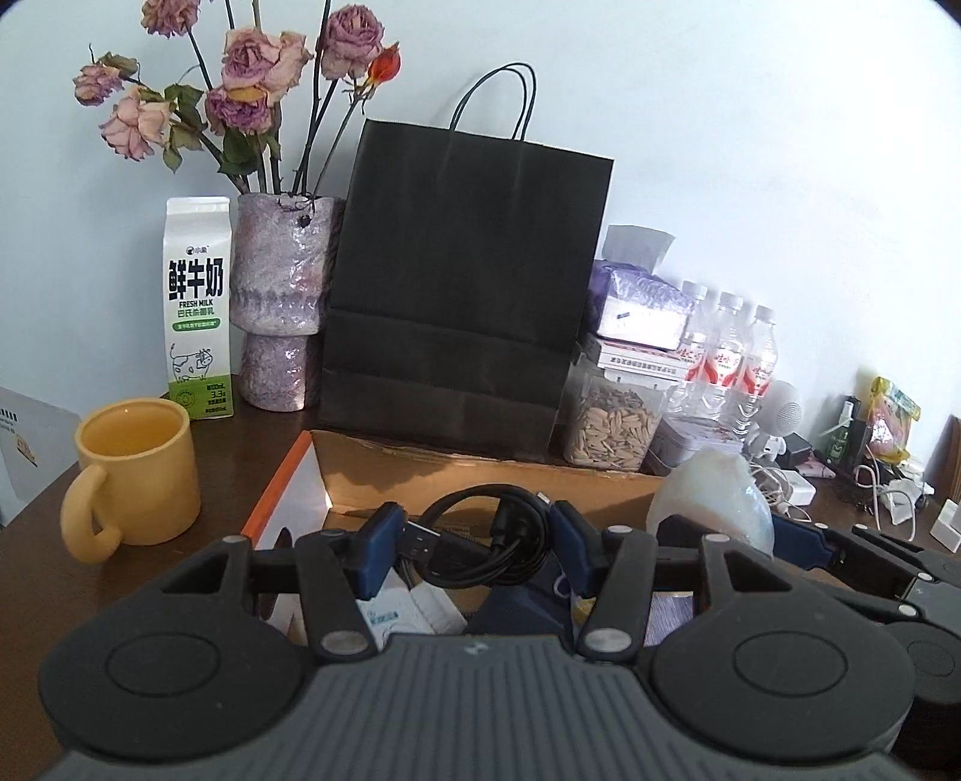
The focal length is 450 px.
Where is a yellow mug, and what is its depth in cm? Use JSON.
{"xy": [136, 475], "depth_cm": 22.5}
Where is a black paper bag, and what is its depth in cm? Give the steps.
Pixel: (469, 283)
Edges: (333, 267), (582, 316)
Span in pixels = √((582 - 333)² + (316 - 267)²) = 254 px
Real span ≈ 25.1 cm
Depth = focal length × real span / span in pixels = 450 × 25.1 / 254 = 44.5 cm
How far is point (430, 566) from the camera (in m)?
0.142
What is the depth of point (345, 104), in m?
0.433
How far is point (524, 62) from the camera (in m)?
0.423
